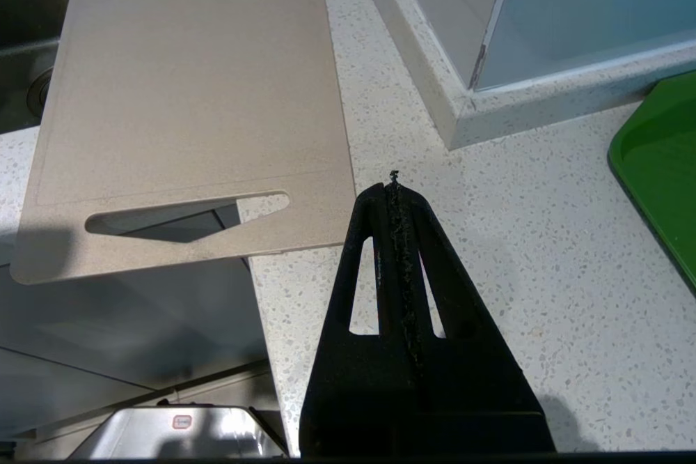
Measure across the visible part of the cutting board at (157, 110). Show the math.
Actual size ≈ 25.6 cm
Edges: (40, 125), (338, 87)
Size in pixels = √((338 - 40)² + (125 - 87)²) = 300 px
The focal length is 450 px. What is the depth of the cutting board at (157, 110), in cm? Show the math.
Distance = focal length × actual size / size in pixels = 450 × 25.6 / 300 = 38.4 cm
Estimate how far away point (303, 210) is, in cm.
33.6
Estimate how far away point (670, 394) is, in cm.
27.5
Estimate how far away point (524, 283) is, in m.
0.308
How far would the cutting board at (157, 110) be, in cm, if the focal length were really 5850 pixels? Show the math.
Distance = focal length × actual size / size in pixels = 5850 × 25.6 / 300 = 499.2 cm
